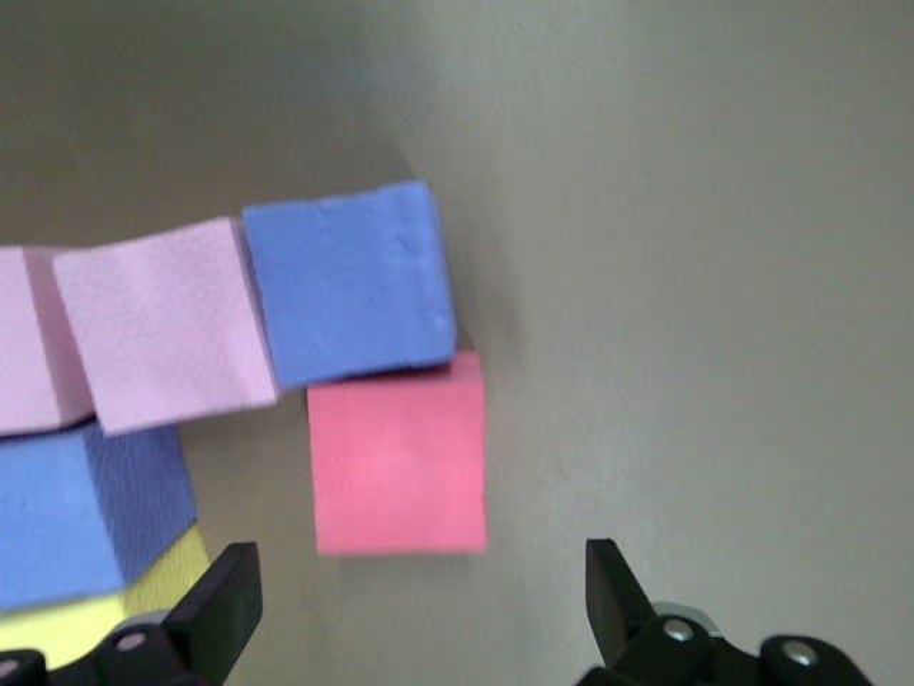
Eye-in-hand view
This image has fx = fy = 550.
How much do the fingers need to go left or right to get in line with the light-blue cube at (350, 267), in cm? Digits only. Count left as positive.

2.5

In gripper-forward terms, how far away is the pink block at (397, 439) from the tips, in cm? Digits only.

2.1

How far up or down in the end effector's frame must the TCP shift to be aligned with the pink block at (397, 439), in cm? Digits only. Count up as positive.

2.7

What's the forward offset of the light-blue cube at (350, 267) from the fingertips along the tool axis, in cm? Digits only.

2.6

